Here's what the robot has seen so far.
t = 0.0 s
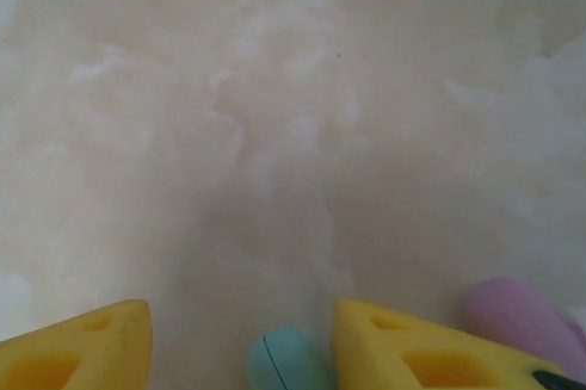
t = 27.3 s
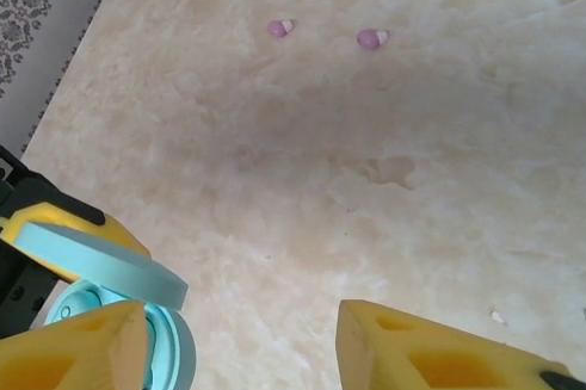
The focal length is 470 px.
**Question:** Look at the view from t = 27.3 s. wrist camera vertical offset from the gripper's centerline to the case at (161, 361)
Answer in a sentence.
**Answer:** The up/down offset of the case at (161, 361) from the tool axis, in the gripper frame, is 4.5 cm down.

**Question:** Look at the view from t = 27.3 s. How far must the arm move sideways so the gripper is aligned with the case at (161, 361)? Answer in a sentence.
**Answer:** The side-to-side move that centers the gripper on the case at (161, 361) is 2.3 cm left.

